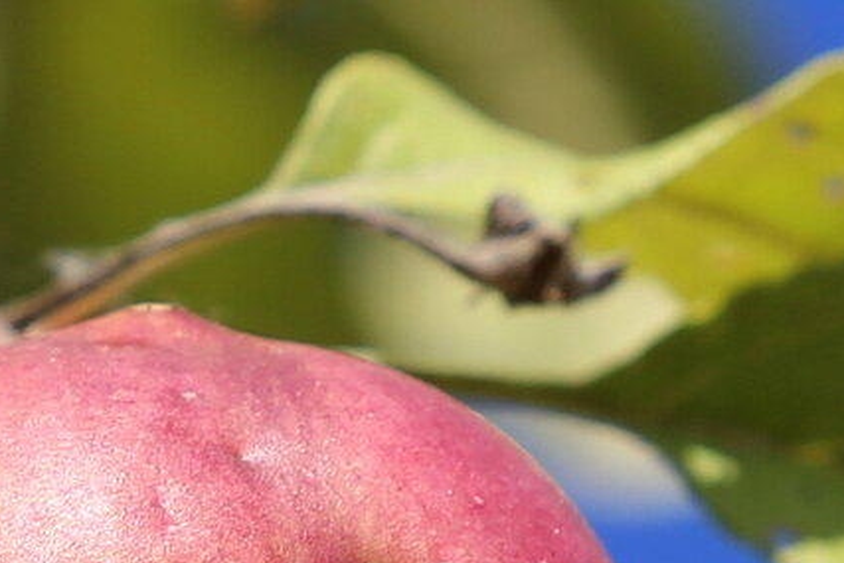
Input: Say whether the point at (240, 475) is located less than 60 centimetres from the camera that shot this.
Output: Yep.
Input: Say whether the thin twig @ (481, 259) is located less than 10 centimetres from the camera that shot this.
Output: Nope.
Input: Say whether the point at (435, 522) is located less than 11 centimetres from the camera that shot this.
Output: Nope.
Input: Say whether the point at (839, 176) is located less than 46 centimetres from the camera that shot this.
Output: Yep.
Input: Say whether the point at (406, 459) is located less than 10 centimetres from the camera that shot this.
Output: Nope.
